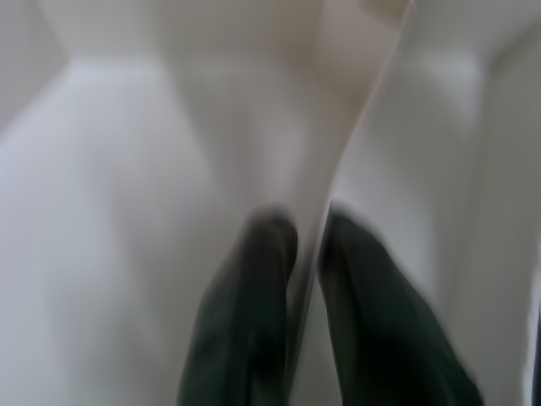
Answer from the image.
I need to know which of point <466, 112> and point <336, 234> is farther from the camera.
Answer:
point <466, 112>
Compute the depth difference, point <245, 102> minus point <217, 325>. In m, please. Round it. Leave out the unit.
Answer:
0.12
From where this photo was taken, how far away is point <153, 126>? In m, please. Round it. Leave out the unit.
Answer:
0.18
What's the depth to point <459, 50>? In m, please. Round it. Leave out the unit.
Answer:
0.18
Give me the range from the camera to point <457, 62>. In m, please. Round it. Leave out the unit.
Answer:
0.19
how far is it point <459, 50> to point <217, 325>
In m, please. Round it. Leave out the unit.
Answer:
0.19
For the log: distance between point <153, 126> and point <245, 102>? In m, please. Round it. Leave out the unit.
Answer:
0.05
